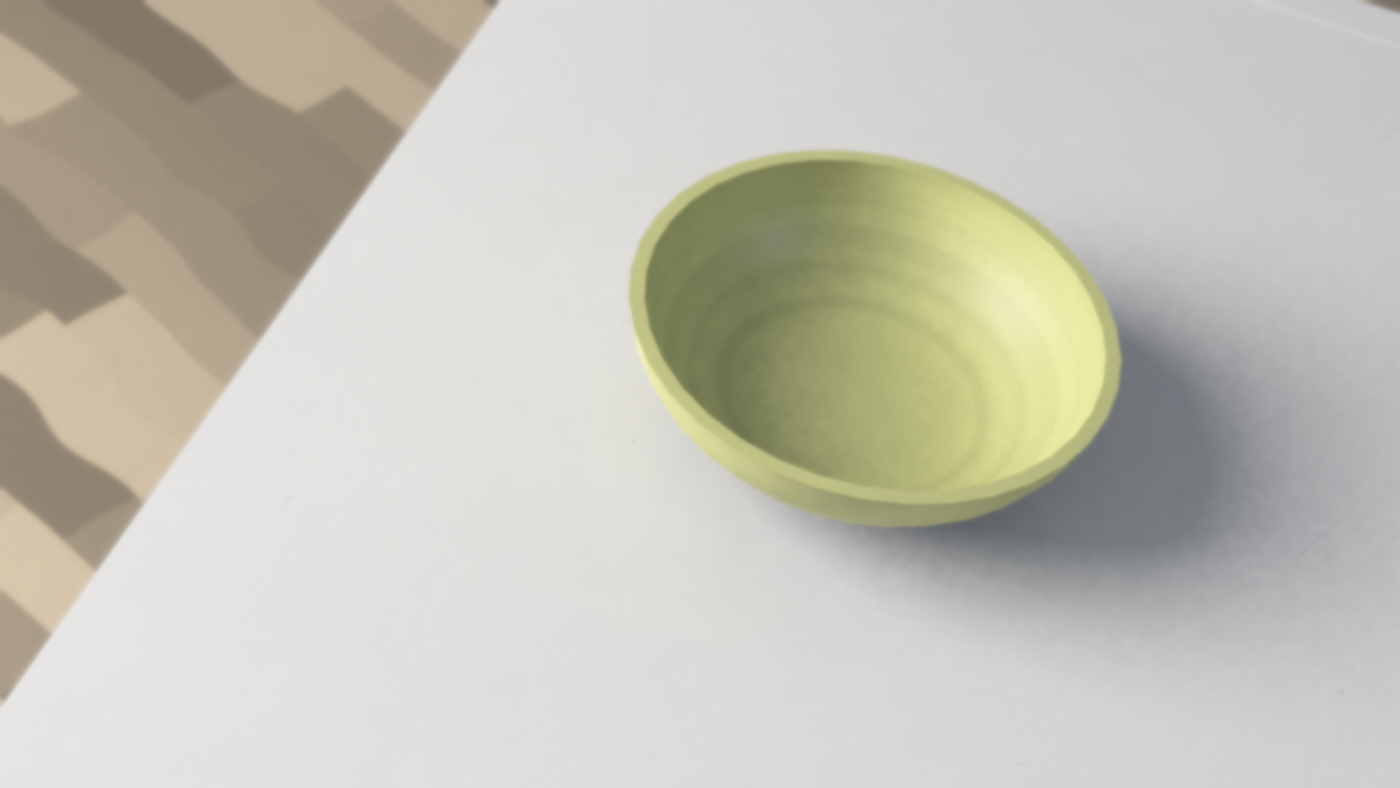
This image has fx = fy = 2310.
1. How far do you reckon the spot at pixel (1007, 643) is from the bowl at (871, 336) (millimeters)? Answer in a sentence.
A straight line from the spot at pixel (1007, 643) to the bowl at (871, 336) would be 76 mm long.
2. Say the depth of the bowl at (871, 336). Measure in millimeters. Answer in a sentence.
The camera sees the bowl at (871, 336) at a depth of 468 mm.
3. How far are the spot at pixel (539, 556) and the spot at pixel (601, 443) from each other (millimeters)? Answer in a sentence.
Between the spot at pixel (539, 556) and the spot at pixel (601, 443), the distance is 31 mm.
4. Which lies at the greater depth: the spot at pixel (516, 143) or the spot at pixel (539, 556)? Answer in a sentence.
Seen from the camera, of the spot at pixel (516, 143) and the spot at pixel (539, 556) the further one is the spot at pixel (516, 143).
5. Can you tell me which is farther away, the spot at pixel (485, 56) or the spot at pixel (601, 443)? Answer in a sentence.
Between the spot at pixel (485, 56) and the spot at pixel (601, 443), the object deeper in the scene is the spot at pixel (485, 56).
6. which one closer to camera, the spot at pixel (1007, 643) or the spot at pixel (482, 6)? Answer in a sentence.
For the spot at pixel (1007, 643) versus the spot at pixel (482, 6), closer to the camera is the spot at pixel (1007, 643).
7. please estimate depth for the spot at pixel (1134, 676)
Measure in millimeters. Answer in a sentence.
In camera coordinates, the spot at pixel (1134, 676) has a depth of 422 mm.
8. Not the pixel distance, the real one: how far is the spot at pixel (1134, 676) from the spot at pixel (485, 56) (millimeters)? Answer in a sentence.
The actual distance between the spot at pixel (1134, 676) and the spot at pixel (485, 56) is close to 204 mm.
